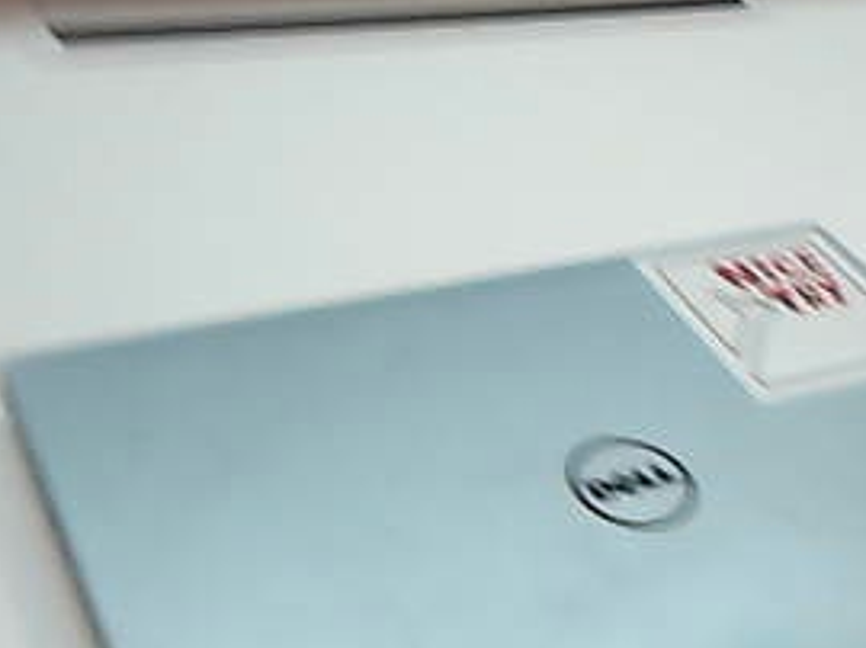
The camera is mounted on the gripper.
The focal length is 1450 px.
Photographed from the same distance, which would take up fewer pixels in the image, the dark oval logo or the silver-grey laptop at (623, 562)?
The dark oval logo.
If a gripper can open just wide enough to grasp the silver-grey laptop, can it open wide enough to grasp the dark oval logo?
Yes.
If the image centre were the origin and the x-axis pointed left, would the silver-grey laptop's x value be positive or negative?
Negative.
